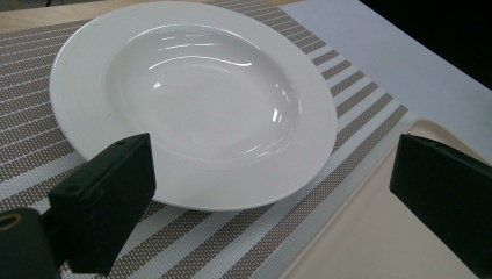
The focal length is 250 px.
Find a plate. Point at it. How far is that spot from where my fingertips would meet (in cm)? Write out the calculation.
Where the fingertips would meet: pixel (268, 144), depth ≈ 11.2 cm
Plate: pixel (192, 99), depth ≈ 21.9 cm
Forward = object depth - fingertip depth = 21.9 - 11.2 = 10.7 cm
Right of the fingertips ≈ -5.7 cm
Down from the fingertips ≈ -3.7 cm
Straight-line distance = √(forward² + right² + down²) = √(10.7² + (-5.7)² + (-3.7)²) = 12.7 cm
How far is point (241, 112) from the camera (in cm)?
22.8
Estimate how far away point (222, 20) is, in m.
0.25
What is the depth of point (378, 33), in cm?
42.2
